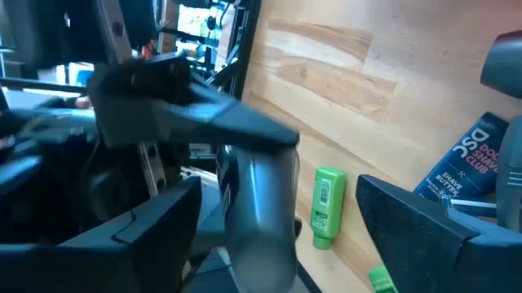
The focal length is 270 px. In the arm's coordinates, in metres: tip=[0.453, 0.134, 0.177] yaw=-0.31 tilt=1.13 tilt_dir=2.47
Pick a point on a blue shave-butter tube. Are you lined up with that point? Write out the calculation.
Blue shave-butter tube: pixel (461, 177)
Spot straight below the gripper: (286, 191)
Offset right in the picture ≈ -0.016 m (measured parallel to the ground, though from here the point appears right of the landing spot)
Offset up in the picture ≈ -0.008 m (measured parallel to the ground, though from here the point appears above the landing spot)
Picture right, in the arm's axes = (cos(yaw), sin(yaw)) = (cos(-0.31), sin(-0.31)) = (0.952, -0.305)
Picture up, in the arm's axes = (-sin(yaw), cos(yaw)) = (0.305, 0.952)
Move = offset right × picture right + offset up × picture up = -0.016 × (0.952, -0.305) + (-0.008) × (0.305, 0.952) = (-0.018, -0.003) m
New position = tip + move = (0.453, 0.134) + (-0.018, -0.003) = (0.435, 0.131) m
Distance to move = √((-0.018)² + (-0.003)²) = 0.018 m
Lined up (within 0.02 m)? 0.018 < 0.02, so yes
